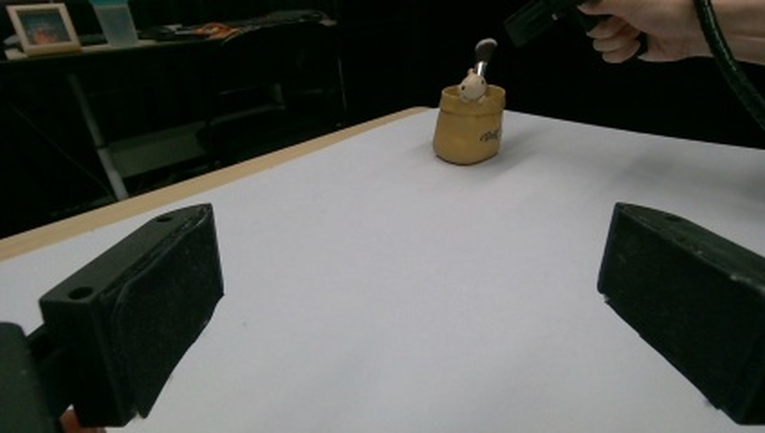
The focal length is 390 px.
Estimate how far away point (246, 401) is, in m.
0.209
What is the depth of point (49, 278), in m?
0.312
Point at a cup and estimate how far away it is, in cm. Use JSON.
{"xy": [468, 123], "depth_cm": 44.3}
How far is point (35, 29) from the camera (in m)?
1.011
